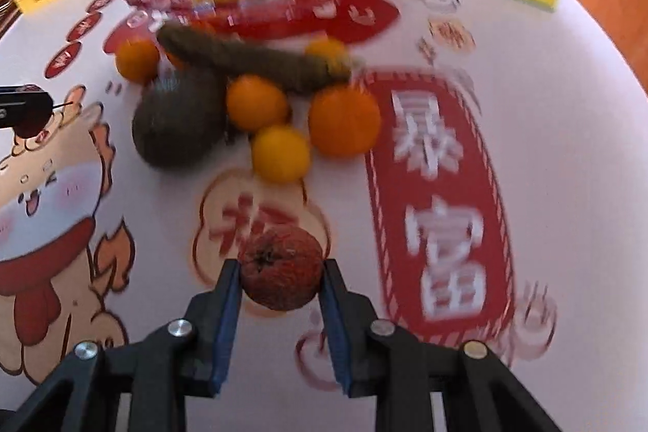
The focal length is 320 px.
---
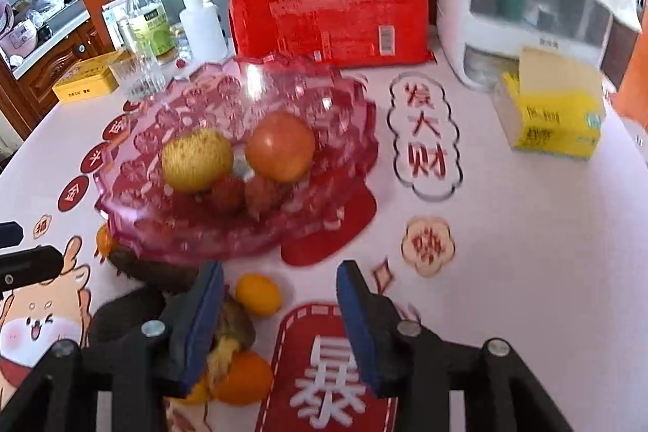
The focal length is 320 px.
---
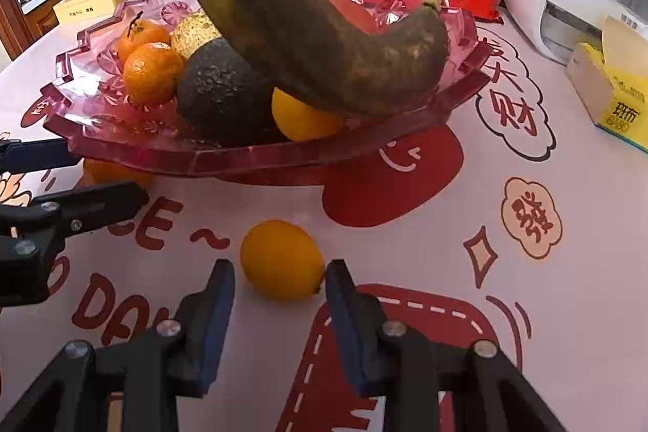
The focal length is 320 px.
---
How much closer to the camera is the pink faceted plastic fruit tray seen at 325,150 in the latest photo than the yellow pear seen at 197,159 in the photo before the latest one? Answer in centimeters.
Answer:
19.4
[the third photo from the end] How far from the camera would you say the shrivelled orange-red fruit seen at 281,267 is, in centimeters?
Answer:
10.4
